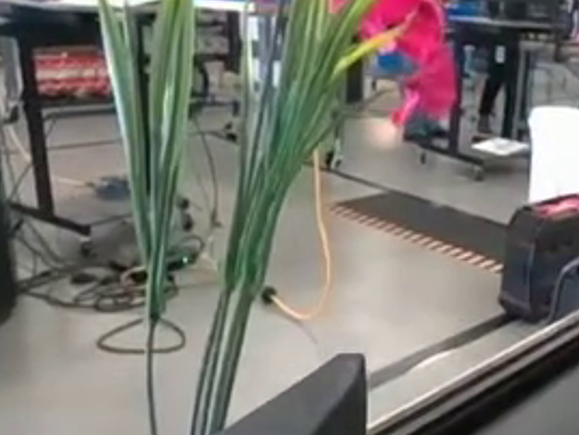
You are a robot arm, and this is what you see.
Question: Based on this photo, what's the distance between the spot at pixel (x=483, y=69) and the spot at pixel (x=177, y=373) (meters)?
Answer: 3.32 metres

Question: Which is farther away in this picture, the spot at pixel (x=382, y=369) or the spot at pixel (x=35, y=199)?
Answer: the spot at pixel (x=35, y=199)

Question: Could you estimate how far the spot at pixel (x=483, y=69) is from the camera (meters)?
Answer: 4.62 metres

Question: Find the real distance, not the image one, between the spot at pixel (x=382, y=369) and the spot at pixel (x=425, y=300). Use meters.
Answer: 0.55 metres

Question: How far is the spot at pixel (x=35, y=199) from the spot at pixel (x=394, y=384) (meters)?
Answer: 1.87 metres

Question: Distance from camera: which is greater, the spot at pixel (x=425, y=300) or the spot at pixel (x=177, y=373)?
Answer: the spot at pixel (x=425, y=300)

